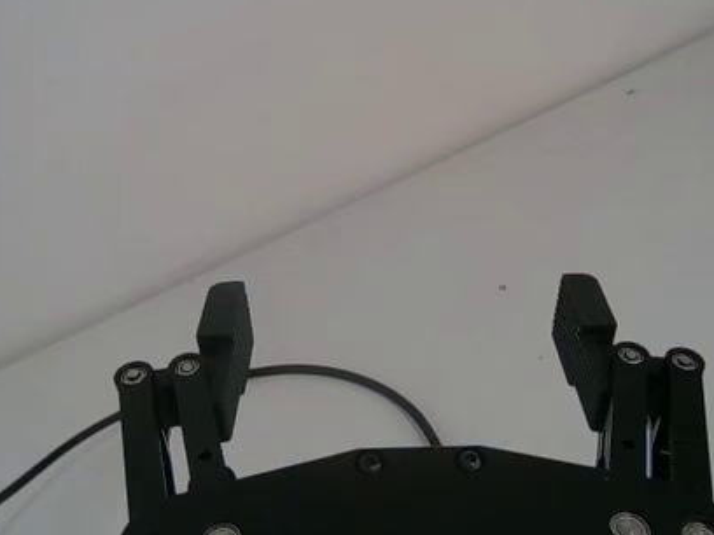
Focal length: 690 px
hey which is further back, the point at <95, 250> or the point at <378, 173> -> point at <378, 173>
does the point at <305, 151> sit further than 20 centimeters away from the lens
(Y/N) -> Y
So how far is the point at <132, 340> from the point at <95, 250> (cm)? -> 7.0
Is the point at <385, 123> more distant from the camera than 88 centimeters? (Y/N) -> N
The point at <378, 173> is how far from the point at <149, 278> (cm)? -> 19.7
